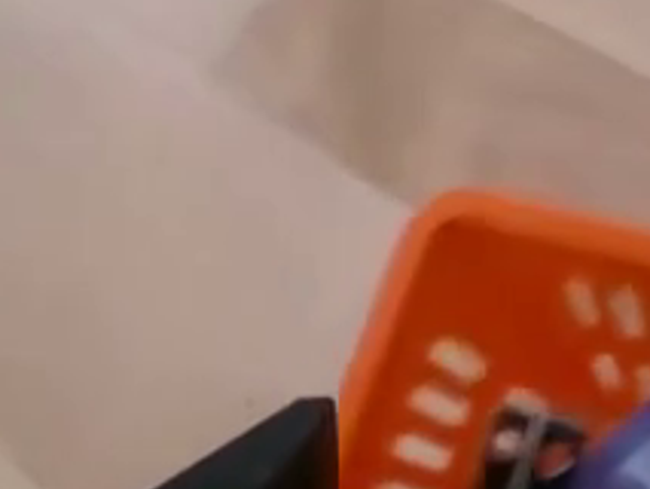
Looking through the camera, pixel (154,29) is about 10.0 in away.
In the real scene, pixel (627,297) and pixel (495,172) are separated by 2.9 in, point to point.
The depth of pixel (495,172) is 7.7 in.
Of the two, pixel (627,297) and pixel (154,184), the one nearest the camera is pixel (627,297).
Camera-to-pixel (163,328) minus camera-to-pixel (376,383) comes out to 3.5 in.
